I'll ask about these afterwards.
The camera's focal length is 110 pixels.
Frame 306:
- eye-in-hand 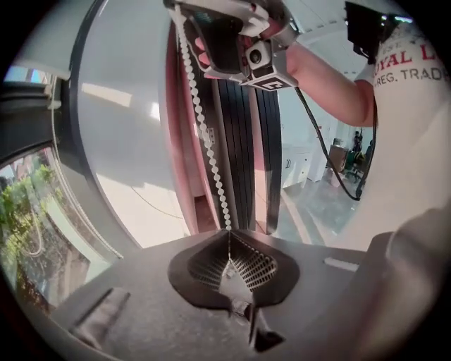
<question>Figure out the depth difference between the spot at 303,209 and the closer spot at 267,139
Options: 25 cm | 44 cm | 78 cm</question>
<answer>78 cm</answer>
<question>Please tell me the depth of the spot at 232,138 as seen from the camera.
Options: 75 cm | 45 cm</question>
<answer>45 cm</answer>
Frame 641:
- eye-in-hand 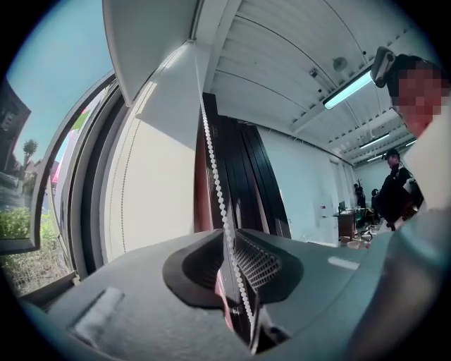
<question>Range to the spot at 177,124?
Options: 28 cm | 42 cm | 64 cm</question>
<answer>28 cm</answer>
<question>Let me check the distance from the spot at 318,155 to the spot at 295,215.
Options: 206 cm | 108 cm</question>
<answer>206 cm</answer>
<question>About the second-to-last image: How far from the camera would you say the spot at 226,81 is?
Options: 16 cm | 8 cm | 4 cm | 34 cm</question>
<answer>34 cm</answer>
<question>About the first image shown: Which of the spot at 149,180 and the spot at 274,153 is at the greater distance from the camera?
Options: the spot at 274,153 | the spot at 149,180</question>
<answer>the spot at 274,153</answer>
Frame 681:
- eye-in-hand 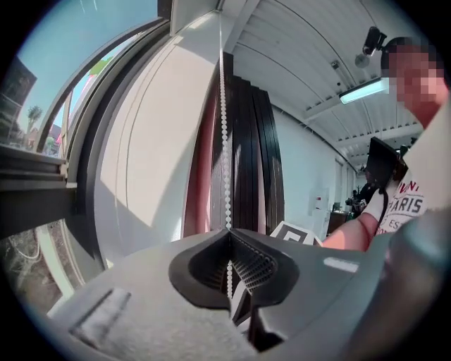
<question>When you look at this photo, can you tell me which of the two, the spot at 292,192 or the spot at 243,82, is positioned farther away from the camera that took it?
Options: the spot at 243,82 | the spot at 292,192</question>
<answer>the spot at 292,192</answer>
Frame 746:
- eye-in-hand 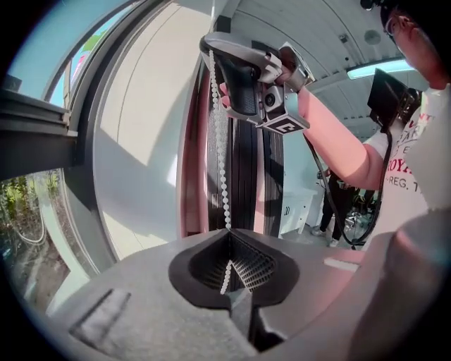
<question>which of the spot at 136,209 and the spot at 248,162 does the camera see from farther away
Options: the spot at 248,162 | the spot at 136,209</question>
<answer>the spot at 248,162</answer>
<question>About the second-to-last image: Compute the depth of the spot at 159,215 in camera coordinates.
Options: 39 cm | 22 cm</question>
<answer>22 cm</answer>
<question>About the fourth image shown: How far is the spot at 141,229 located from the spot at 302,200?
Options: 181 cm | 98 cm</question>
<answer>181 cm</answer>
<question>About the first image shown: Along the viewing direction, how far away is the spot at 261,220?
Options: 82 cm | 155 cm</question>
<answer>82 cm</answer>
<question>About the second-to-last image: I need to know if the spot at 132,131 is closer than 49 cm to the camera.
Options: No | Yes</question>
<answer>Yes</answer>
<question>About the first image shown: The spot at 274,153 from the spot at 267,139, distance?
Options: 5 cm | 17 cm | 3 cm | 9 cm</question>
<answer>9 cm</answer>
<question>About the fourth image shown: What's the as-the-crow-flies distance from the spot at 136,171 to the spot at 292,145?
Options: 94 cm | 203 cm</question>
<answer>203 cm</answer>
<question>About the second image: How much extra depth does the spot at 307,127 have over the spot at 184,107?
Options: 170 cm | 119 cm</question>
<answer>170 cm</answer>
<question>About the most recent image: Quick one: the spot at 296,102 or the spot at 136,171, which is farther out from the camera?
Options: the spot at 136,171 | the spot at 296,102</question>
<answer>the spot at 136,171</answer>
